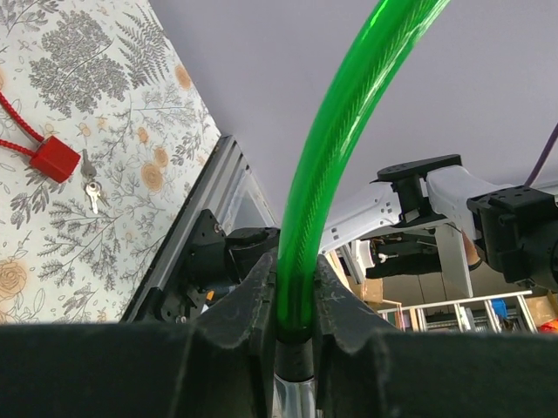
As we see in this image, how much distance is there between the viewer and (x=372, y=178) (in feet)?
2.507

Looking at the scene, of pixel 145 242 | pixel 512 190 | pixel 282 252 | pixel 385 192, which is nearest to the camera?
pixel 282 252

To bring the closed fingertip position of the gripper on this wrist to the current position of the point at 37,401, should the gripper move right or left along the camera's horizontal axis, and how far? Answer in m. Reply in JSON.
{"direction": "left", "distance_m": 0.025}

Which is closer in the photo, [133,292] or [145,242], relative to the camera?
[133,292]

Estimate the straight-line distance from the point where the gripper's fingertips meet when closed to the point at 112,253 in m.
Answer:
0.322

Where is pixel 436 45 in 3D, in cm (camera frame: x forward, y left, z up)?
(59.0, -25.4, 26.4)

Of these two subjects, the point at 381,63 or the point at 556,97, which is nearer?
the point at 381,63

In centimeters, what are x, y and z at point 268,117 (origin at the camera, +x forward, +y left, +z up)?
(71.3, 1.9, 17.4)

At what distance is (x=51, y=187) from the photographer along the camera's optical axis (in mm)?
362

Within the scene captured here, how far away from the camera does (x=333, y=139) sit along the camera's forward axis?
93 millimetres

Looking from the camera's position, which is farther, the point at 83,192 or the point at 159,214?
the point at 159,214

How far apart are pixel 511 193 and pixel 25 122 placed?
17.64 inches

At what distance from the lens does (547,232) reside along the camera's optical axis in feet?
0.882

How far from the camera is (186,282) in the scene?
0.496m

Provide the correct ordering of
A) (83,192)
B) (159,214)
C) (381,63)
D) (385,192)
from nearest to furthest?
(381,63)
(83,192)
(159,214)
(385,192)

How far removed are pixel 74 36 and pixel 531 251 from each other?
1.657 feet

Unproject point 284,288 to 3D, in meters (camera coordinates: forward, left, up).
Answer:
(0.110, -0.002, -0.023)

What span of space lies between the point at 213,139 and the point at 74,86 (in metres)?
0.282

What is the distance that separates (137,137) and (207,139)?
180 mm

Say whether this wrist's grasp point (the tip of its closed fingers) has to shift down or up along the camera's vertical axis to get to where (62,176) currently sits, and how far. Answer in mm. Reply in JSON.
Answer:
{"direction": "up", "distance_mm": 50}

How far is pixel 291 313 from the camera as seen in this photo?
0.362 ft

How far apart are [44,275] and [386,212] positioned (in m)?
0.413

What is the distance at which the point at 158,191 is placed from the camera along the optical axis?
0.506 meters

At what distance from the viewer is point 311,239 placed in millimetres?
106

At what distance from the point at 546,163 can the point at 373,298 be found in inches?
101.92

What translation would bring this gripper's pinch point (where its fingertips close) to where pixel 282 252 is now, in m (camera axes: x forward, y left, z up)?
(-0.039, 0.005, 0.007)

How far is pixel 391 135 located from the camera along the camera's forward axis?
27.57 inches
